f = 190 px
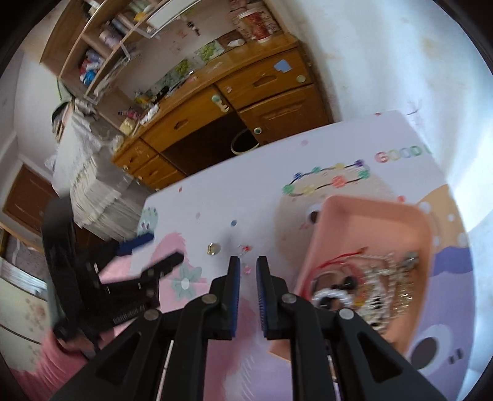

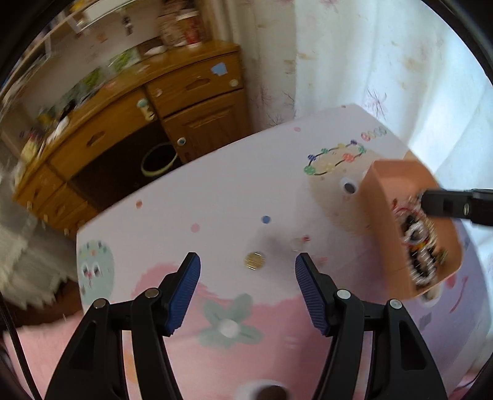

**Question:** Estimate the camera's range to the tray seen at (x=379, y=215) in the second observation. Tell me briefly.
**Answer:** The tray seen at (x=379, y=215) in the second observation sits about 19.3 centimeters away.

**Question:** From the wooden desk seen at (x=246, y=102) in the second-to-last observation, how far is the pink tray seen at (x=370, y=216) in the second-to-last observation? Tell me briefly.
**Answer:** Roughly 65.2 centimeters in a straight line.

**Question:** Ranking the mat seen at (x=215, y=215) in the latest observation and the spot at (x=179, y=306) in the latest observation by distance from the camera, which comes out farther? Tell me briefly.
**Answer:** The mat seen at (x=215, y=215) in the latest observation is further.

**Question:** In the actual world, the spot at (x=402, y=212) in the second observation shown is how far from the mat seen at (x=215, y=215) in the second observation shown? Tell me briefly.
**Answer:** It's about 24.7 centimeters.

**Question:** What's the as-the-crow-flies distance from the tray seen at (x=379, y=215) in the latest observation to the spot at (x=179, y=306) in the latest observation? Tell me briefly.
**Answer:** I get 23.1 centimeters.

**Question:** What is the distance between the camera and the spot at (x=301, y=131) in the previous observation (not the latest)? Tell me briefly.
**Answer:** About 76.3 centimeters.

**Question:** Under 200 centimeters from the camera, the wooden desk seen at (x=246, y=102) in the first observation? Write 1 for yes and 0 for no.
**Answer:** 1

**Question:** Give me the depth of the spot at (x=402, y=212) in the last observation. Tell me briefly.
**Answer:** 18.2 centimeters, roughly.

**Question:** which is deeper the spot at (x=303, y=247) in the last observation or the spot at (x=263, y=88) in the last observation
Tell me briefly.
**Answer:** The spot at (x=263, y=88) in the last observation sits farther back.

